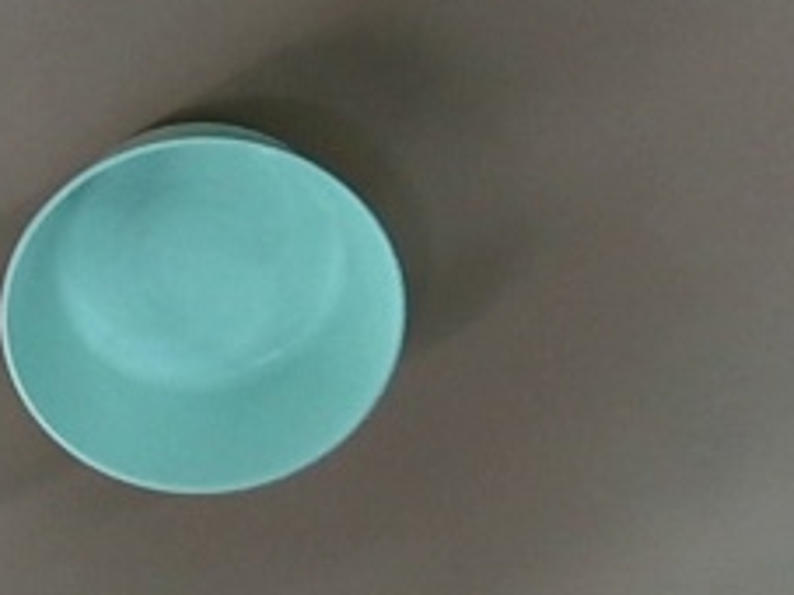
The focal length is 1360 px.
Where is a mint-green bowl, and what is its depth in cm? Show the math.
Pixel: (204, 295)
Edges: (68, 449), (337, 179)
Span in pixels = √((337 − 68)² + (449 − 179)²) = 381 px
Actual span ≈ 12.1 cm
Distance from the camera = focal length × actual span ÷ span in pixels = 1360 × 12.1 ÷ 381 = 43.2 cm
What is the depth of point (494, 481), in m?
0.497
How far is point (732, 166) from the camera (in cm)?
45.8
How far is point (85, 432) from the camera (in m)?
0.435
